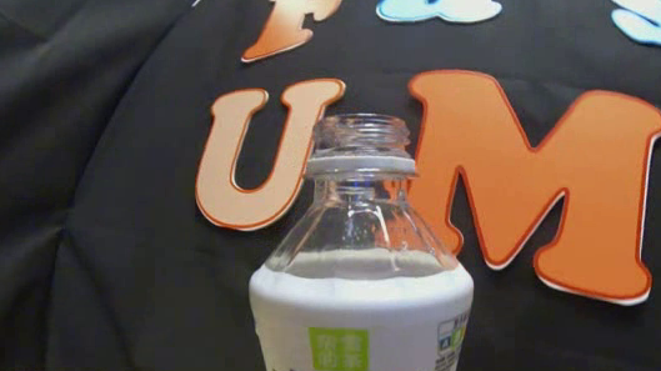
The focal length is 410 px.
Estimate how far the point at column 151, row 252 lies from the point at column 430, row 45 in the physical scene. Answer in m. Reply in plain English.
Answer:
About 0.674 meters.
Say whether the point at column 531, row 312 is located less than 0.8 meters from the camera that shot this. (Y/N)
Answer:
Y.
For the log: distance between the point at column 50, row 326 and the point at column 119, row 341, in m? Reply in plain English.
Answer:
Somewhere around 0.193 meters.
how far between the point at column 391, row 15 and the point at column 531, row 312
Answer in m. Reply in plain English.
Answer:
About 0.680 meters, straight-line.
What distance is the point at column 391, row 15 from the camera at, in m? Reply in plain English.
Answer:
I'd say 0.756 meters.
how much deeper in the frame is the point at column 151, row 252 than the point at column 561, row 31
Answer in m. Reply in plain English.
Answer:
The point at column 151, row 252 is farther by 0.142 meters.
